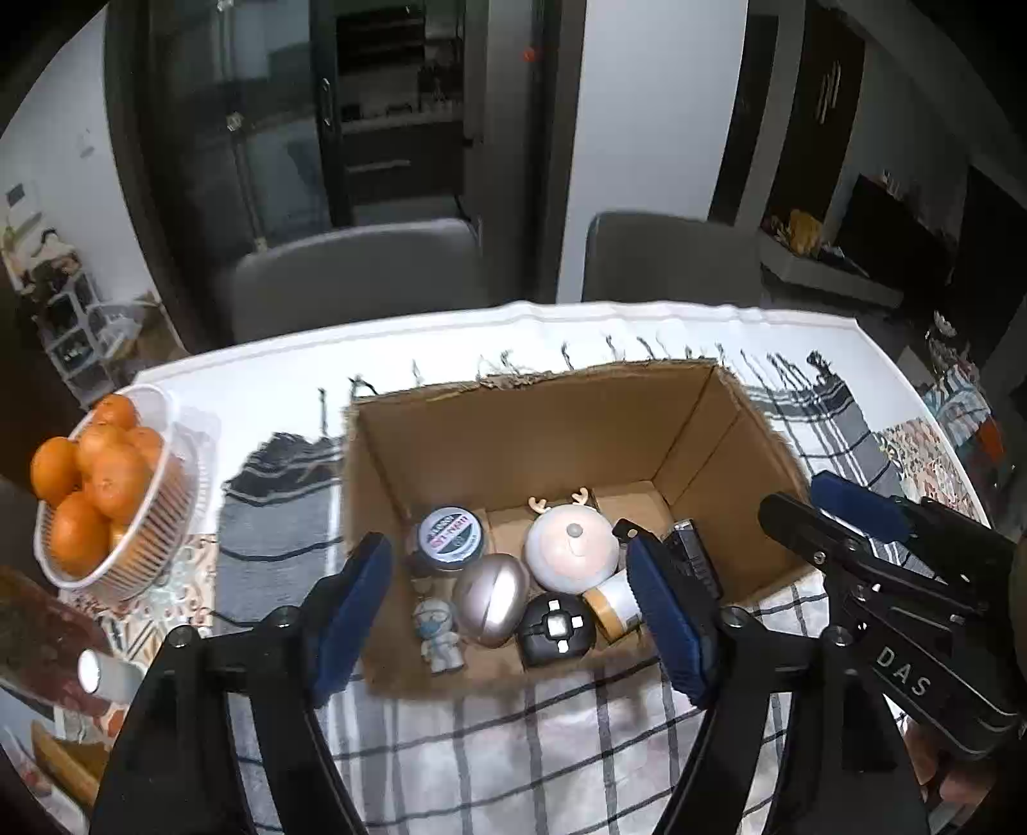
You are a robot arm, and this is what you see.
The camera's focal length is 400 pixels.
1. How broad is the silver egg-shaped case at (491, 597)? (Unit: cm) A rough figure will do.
5
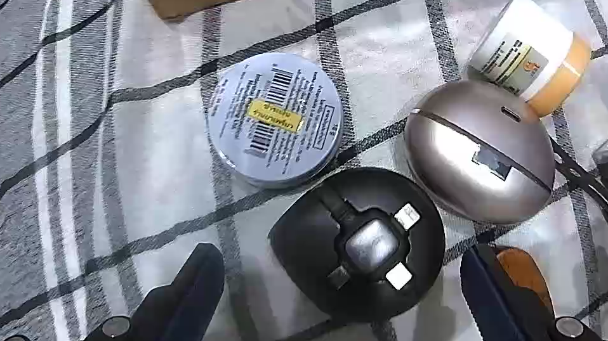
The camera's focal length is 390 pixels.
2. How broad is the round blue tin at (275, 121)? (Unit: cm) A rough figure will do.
5
